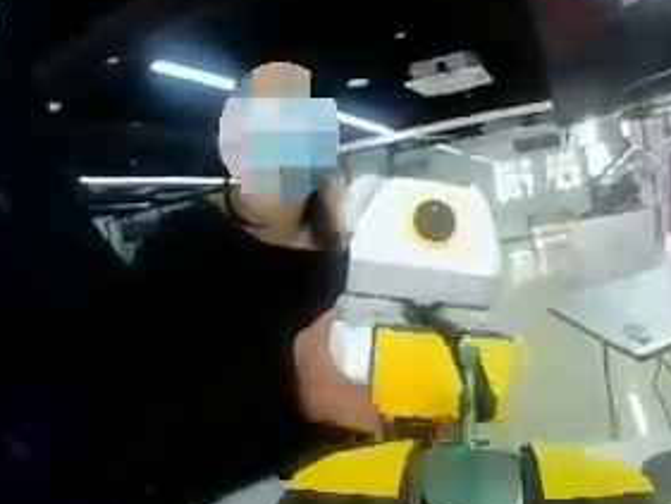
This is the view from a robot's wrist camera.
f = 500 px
Please tell me the depth of point (366, 476) as seen from the camera. I need it in m. 0.1 meters
For my depth test, please say which of point (495, 111) and point (194, 84) is the farther object. Point (495, 111)
is point (612, 149) nearer to camera compared to point (442, 113) Yes
Range to point (402, 154)? I need it in m. 6.2 meters
How far is point (669, 471) from me, looking through this camera? I need it in m. 0.4 meters
Please give distance of point (612, 149) from point (669, 471). I need it in m. 5.2 meters
